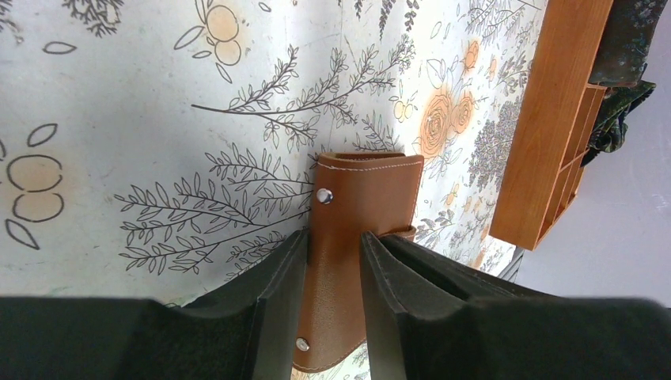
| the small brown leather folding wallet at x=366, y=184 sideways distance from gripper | 1.5 centimeters to the right |
